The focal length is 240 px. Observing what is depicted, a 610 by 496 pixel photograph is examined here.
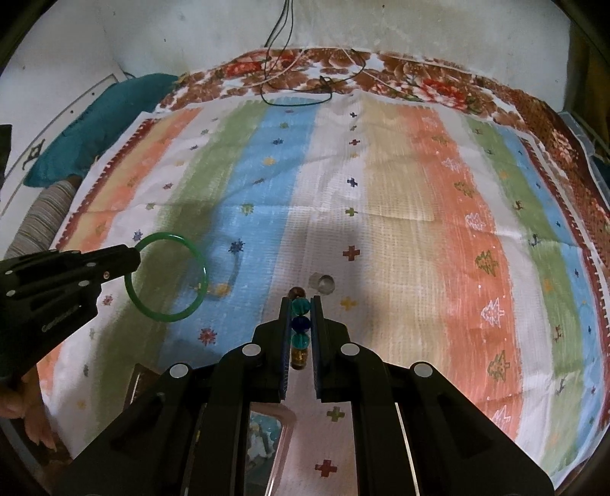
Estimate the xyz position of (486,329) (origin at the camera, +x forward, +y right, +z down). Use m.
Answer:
(0.198, 0.209, 0.092)

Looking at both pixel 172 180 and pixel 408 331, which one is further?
pixel 172 180

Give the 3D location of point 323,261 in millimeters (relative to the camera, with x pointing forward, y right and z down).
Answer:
(263, 21, 13)

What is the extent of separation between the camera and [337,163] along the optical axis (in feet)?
1.129

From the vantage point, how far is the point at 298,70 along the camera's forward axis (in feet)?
1.976

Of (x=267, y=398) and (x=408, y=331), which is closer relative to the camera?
(x=267, y=398)

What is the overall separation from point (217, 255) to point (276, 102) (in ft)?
1.449

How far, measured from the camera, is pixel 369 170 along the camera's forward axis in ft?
1.102

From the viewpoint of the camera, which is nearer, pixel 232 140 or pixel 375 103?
pixel 232 140

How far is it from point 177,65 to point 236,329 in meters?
1.096

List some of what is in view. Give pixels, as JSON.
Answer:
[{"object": "bangle", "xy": [167, 276]}, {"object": "tray-like container", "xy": [282, 431]}, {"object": "bead bracelet", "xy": [299, 324]}]

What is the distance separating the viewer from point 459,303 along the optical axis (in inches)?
8.64

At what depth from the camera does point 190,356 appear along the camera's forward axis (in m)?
0.212

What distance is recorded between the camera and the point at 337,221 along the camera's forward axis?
0.944ft

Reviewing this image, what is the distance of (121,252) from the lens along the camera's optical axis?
0.432 ft

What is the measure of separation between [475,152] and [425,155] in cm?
14.8

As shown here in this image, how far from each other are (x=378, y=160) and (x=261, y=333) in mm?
343

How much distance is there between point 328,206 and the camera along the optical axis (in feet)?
0.988
